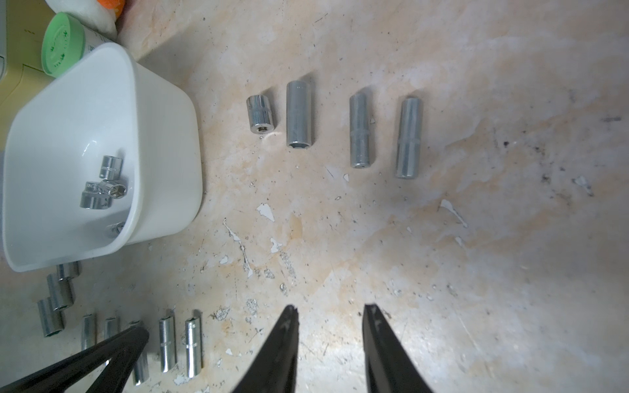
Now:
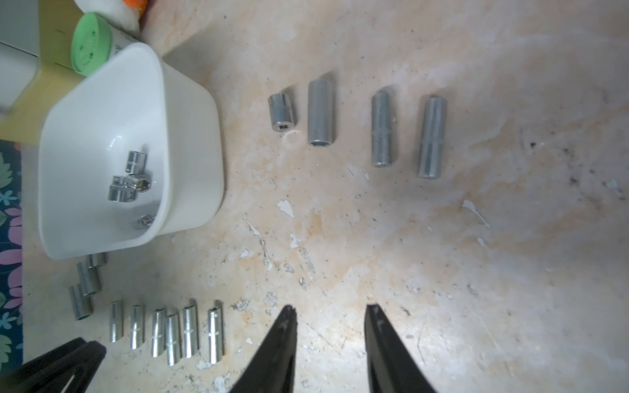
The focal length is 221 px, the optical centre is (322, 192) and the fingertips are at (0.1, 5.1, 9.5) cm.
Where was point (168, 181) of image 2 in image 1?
[139, 186]
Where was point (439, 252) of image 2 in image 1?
[419, 253]
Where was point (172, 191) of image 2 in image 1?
[143, 196]
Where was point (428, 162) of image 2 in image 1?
[405, 162]
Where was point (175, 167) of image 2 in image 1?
[146, 172]
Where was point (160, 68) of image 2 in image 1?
[131, 69]
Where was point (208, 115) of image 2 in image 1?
[185, 118]
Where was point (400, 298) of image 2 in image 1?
[381, 301]
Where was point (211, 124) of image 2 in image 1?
[188, 127]
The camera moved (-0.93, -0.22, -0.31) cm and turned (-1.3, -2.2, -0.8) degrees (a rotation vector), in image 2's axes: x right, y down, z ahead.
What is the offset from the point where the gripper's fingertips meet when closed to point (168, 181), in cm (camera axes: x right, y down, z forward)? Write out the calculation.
Match in image 1: (139, 186)
Lens distortion: small
With the camera's turn undone = (139, 186) rotated by (1.3, 2.2, 0.8) degrees = (153, 179)
Disparity in x = 153 - 168 = -15 px
Pixels from centre = 153 - 322 = -169 px
Depth = (focal length * move right - pixels from centre * move ahead) / disparity = (221 * (-0.93) - (-169) * (-0.31)) / (-15) = (-205.53 - 52.39) / (-15) = -257.92 / (-15) = 17.2 cm
Right of the camera = (x - centre x) * depth / focal length = (168 - 322) * 17.2 / 221 = -12.0 cm
Down from the camera = (y - centre y) * depth / focal length = (181 - 192) * 17.2 / 221 = -0.9 cm
Offset = (right, down, depth) - fingertips = (-12.0, -0.9, 17.2) - (0.1, 5.1, 9.5) = (-12.1, -6.0, 7.7) cm
Between the fingers? no
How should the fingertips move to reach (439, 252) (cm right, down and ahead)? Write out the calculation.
Match in image 1: (419, 253)
Lens distortion: small
With the camera's turn undone = (419, 253) rotated by (1.3, 2.2, 0.8) degrees = (428, 250)
Disparity in x = 428 - 439 = -11 px
Pixels from centre = 428 - 322 = 106 px
Depth = (focal length * move right - pixels from centre * move ahead) / disparity = (221 * (-0.93) - 106 * (-0.31)) / (-11) = (-205.53 - (-32.86)) / (-11) = -172.67 / (-11) = 15.7 cm
Right of the camera: about 8.3 cm
Down from the camera: about 4.0 cm
Offset = (right, down, depth) - fingertips = (8.3, 4.0, 15.7) - (0.1, 5.1, 9.5) = (8.2, -1.1, 6.2) cm
Between the fingers? no
